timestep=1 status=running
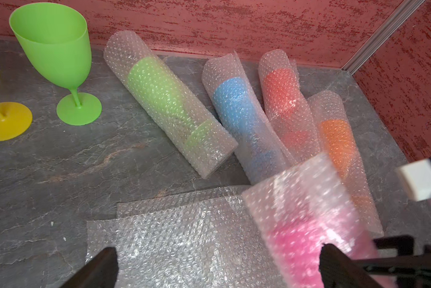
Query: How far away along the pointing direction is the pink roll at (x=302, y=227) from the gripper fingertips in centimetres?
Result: 9.1 cm
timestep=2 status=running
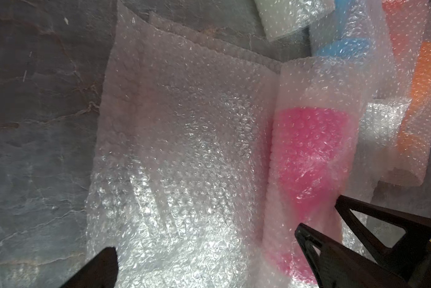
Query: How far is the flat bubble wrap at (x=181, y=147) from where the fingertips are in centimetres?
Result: 14.4 cm
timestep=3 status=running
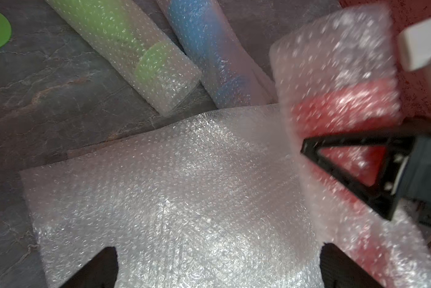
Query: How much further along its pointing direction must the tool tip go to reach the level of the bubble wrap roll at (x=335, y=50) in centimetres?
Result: 12.6 cm
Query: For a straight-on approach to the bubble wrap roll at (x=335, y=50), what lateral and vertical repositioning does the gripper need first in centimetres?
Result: right by 9.9 cm, up by 7.0 cm
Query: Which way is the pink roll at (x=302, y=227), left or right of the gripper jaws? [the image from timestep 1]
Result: right
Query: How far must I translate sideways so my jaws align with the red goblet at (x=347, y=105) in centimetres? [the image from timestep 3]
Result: right by 11.0 cm
